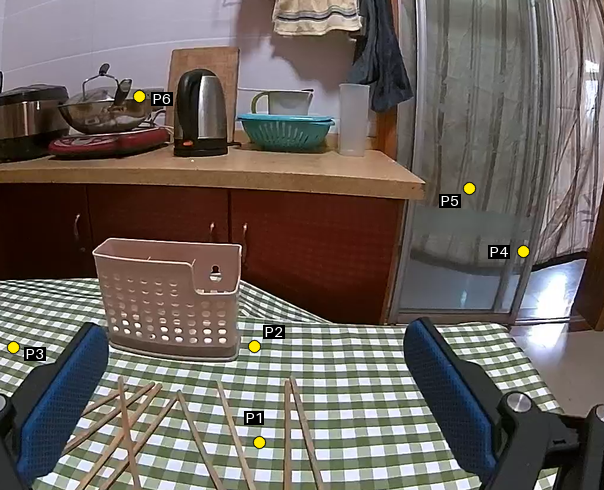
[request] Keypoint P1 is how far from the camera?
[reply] That's 340 mm.
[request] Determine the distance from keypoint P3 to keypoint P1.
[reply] That's roughly 380 mm.
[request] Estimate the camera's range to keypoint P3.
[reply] I'd estimate 393 mm.
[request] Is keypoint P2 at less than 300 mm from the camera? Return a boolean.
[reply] false
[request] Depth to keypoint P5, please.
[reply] About 1549 mm from the camera.
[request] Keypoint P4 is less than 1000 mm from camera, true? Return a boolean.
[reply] false
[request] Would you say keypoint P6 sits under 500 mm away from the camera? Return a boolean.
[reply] false
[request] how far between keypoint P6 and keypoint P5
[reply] About 1407 mm, straight-line.
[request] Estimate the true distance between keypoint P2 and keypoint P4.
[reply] That's roughly 1519 mm.
